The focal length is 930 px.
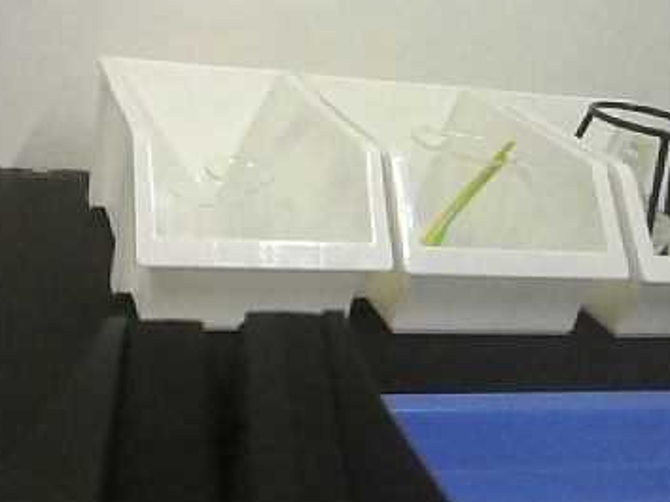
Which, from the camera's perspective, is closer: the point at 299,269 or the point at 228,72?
the point at 299,269

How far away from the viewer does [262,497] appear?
8.0 cm

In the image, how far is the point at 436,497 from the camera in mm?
85

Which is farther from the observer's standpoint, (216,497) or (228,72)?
(228,72)

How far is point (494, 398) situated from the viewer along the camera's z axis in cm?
48.7

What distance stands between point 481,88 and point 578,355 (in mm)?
259

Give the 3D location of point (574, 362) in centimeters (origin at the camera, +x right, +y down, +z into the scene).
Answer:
(14.6, 6.7, 61.1)

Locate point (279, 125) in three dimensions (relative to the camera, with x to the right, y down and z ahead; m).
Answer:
(-0.041, -0.093, 0.688)

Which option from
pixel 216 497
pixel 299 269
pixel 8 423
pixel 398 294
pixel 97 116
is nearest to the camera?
pixel 216 497

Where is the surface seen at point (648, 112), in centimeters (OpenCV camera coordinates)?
(23.9, -10.8, 74.2)

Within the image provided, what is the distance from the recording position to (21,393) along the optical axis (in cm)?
46.7

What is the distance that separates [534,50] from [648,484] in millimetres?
463

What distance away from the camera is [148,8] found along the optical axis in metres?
0.720

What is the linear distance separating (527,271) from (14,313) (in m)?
0.307

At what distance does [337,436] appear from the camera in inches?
3.53

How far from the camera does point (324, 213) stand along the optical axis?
594mm

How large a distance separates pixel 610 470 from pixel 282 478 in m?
0.453

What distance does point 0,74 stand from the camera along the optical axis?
27.69 inches

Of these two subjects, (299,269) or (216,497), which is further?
(299,269)

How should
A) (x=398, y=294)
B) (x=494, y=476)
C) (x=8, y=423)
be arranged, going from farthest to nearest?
(x=398, y=294)
(x=494, y=476)
(x=8, y=423)

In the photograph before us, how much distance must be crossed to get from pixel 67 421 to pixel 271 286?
1.511ft

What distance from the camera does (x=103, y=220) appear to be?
2.197ft

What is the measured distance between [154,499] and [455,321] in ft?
1.747
